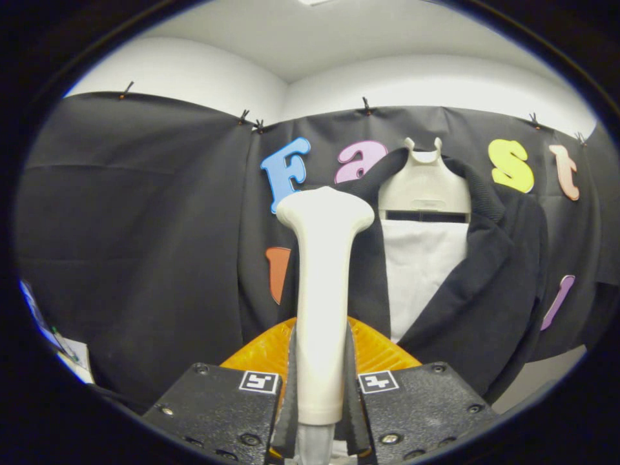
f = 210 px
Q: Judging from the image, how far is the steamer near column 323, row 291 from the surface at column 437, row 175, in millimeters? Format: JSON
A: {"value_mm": 258}
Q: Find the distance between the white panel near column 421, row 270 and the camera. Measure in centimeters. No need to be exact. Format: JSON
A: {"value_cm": 23}
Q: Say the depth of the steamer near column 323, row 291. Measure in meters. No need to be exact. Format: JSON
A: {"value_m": 0.12}
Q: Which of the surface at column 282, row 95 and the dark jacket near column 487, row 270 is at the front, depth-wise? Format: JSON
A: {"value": "dark jacket near column 487, row 270"}
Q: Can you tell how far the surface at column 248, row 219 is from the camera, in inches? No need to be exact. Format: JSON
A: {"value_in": 37}
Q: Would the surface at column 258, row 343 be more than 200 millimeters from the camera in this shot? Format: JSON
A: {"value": false}
